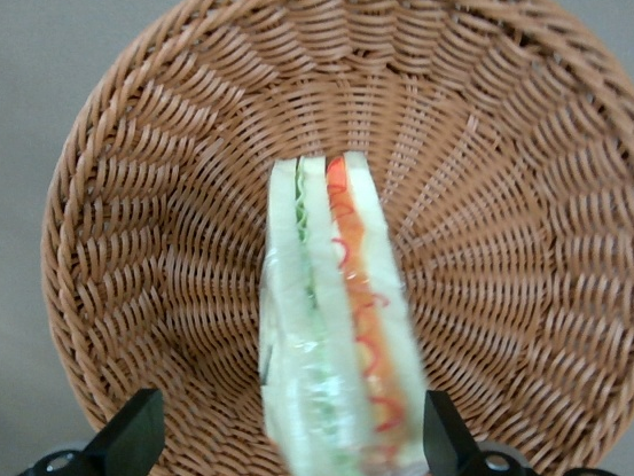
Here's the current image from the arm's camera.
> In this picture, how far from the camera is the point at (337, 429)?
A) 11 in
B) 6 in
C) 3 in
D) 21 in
B) 6 in
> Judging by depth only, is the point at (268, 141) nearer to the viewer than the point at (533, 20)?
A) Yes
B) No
B) No
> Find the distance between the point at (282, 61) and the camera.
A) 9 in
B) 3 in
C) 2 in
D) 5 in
A) 9 in
